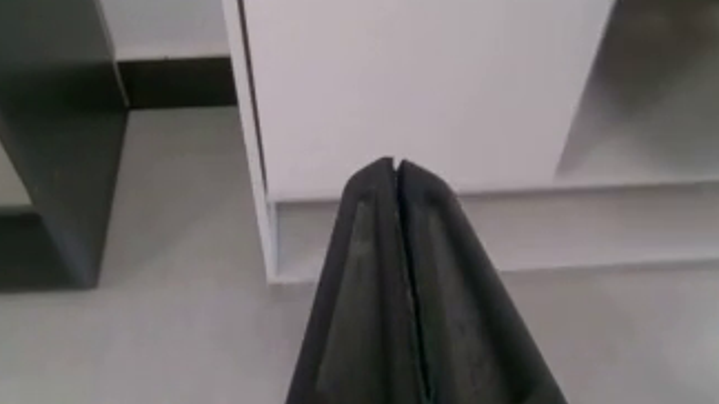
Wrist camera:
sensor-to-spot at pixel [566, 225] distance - 29.6 inches.
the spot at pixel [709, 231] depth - 29.4 inches.
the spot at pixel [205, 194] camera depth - 31.3 inches.
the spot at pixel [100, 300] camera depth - 28.0 inches.
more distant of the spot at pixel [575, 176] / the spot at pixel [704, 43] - The spot at pixel [704, 43].
